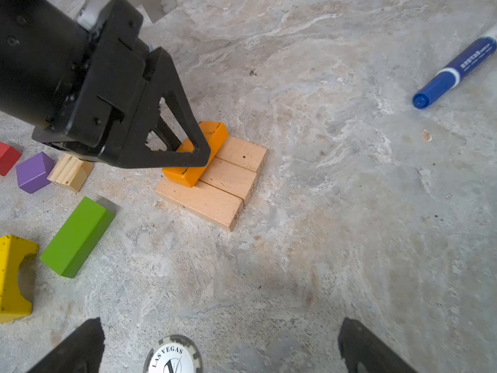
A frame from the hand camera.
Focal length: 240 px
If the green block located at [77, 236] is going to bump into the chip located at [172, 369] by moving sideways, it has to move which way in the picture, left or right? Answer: right
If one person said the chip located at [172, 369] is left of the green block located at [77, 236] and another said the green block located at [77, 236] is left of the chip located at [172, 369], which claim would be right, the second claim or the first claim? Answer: the second claim
